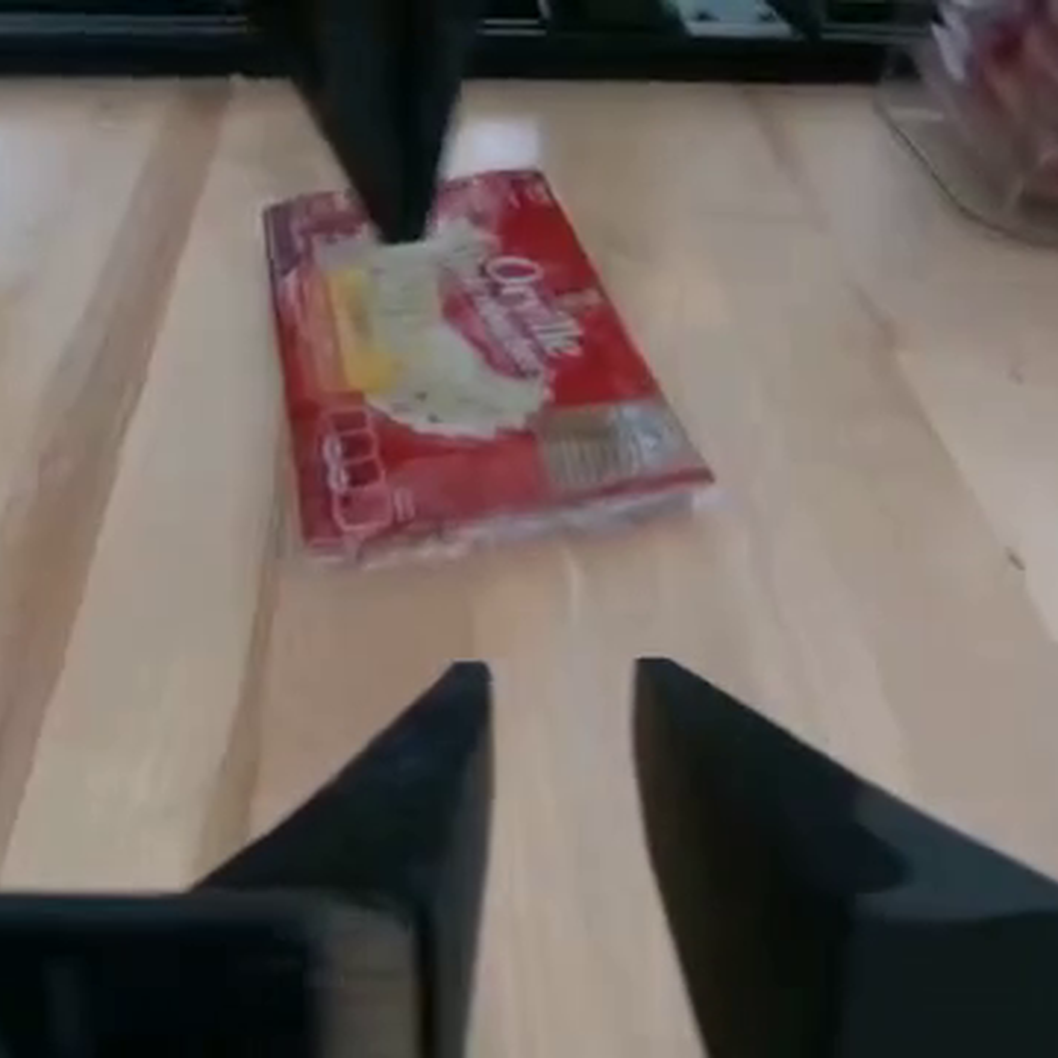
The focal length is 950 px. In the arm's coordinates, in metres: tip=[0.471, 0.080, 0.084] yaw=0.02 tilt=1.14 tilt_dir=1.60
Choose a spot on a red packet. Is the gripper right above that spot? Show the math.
Red packet: at (483, 421)
Where the gripper would land: (541, 973)
Gap right in the picture ≈ -0.008 m
Gap up in the picture ≈ 0.136 m
Picture right, in the arm's axes = (cos(yaw), sin(yaw)) = (cos(0.02), sin(0.02)) = (1.000, 0.020)
Picture up, in the arm's axes = (-sin(yaw), cos(yaw)) = (-0.020, 1.000)
Move = gap right · picture right + gap up · picture up = -0.008 · (1.000, 0.020) + 0.136 · (-0.020, 1.000) = (-0.011, 0.136) m
New position = tip + move = (0.471, 0.080) + (-0.011, 0.136) = (0.460, 0.216) m
Length of the move = √((-0.011)² + 0.136²) = 0.136 m
Lined up (within 0.02 m)? 0.136 ≥ 0.02, so no
